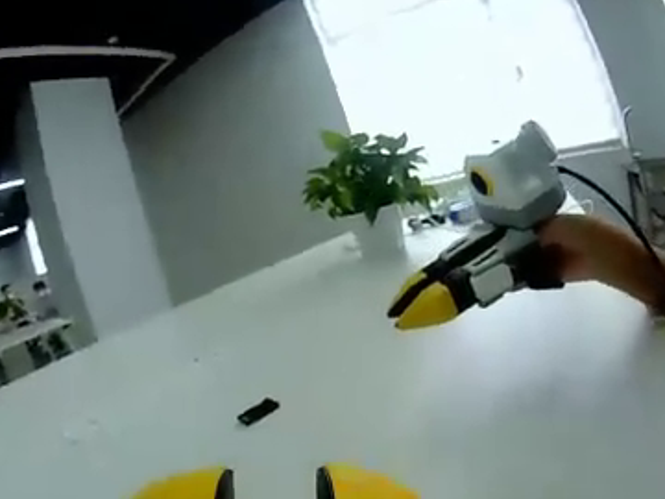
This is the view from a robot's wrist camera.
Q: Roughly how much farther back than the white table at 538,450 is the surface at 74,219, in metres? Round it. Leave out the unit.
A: 2.2
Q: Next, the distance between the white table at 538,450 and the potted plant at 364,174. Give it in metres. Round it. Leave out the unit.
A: 0.9
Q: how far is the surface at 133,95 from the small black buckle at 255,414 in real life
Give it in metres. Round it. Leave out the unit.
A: 3.9
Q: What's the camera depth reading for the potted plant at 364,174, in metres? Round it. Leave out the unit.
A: 1.0
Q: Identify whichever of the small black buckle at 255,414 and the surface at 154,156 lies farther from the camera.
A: surface at 154,156
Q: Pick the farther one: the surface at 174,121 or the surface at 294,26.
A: surface at 174,121
